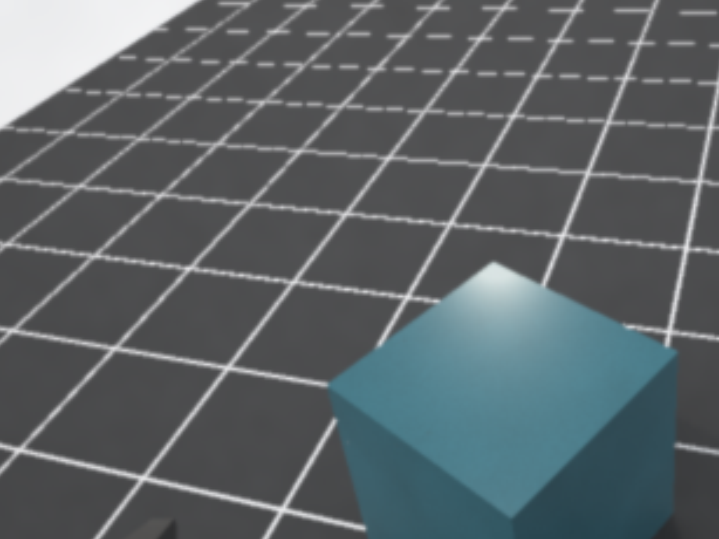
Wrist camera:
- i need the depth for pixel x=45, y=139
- 38.8 cm
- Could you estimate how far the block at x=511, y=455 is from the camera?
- 14.3 cm
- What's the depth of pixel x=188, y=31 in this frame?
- 47.2 cm
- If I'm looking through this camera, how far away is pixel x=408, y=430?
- 15.2 cm
